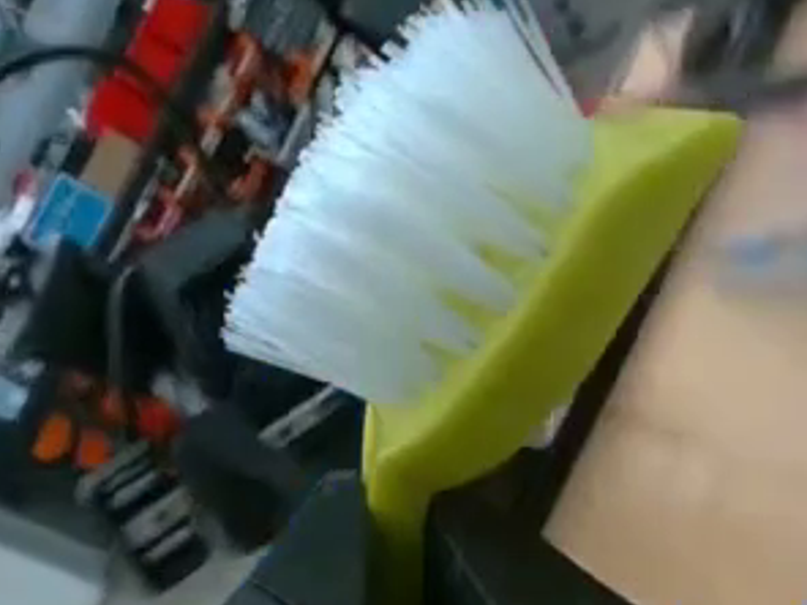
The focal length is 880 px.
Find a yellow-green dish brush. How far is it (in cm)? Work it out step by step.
Position in the image: (481, 216)
Edges: (228, 319), (511, 453)
Apparent span = sqrt((511 - 228)^2 + (453 - 319)^2) = 313 px
True span ≈ 3.5 cm
Distance from the camera = focal length * true span / apparent span = 880 * 3.5 / 313 = 9.8 cm
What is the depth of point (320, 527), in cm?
8.7
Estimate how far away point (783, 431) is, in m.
0.401
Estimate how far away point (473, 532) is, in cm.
8.5
